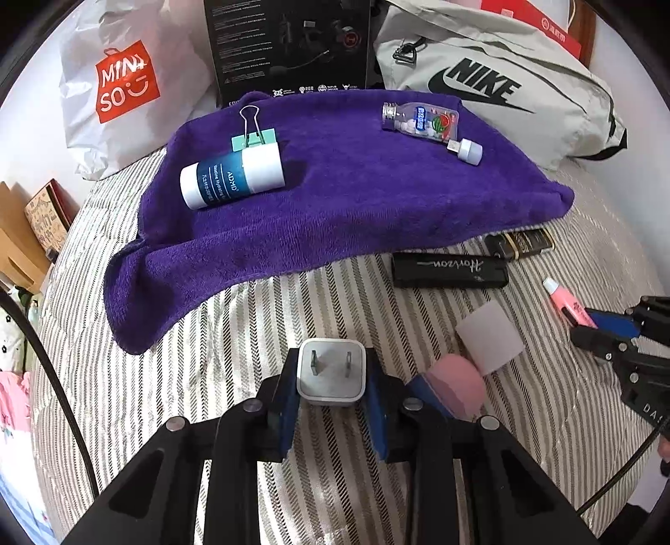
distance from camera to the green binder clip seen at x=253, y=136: 0.196 m
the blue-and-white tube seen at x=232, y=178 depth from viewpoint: 0.155 m
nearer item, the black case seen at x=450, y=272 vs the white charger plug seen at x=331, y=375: the white charger plug
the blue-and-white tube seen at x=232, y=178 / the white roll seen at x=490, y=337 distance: 0.181 m
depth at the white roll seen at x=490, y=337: 0.104 m
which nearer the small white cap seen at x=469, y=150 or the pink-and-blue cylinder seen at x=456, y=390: the pink-and-blue cylinder
